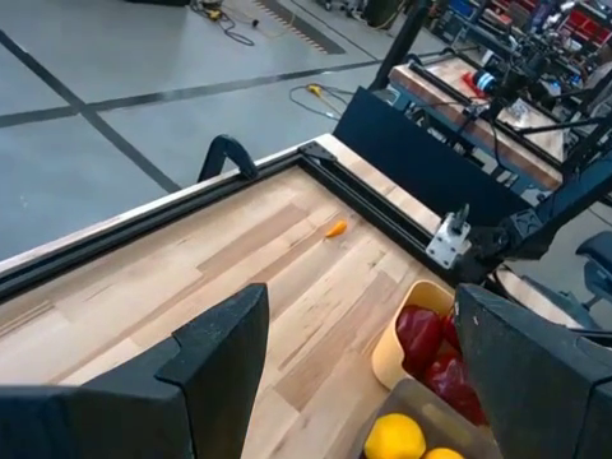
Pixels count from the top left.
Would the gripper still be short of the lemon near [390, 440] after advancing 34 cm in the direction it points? no
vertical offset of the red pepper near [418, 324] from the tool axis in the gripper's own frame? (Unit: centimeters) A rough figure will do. down: 22
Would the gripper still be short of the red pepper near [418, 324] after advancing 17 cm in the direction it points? yes
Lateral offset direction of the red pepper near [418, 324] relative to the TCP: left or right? right
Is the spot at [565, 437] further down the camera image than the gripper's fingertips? yes
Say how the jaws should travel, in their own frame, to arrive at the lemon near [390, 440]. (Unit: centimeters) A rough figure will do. right: 5, down: 27, forward: 21
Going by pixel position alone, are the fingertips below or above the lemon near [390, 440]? above
